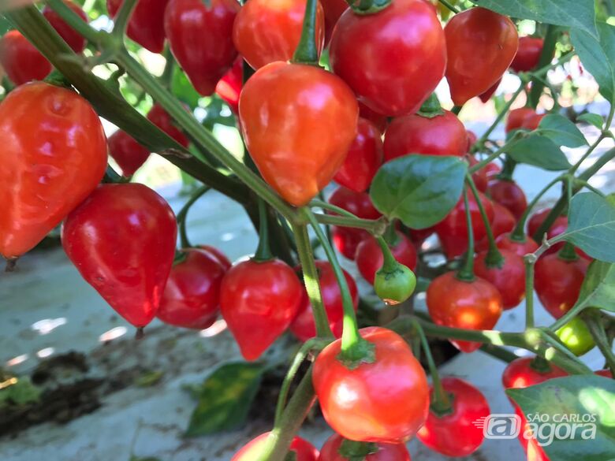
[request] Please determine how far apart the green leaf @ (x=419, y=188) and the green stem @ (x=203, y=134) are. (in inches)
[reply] 1.9 in
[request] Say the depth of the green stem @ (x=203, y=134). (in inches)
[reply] 7.2 in
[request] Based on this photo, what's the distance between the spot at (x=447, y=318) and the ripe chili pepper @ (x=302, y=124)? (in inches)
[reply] 4.6 in
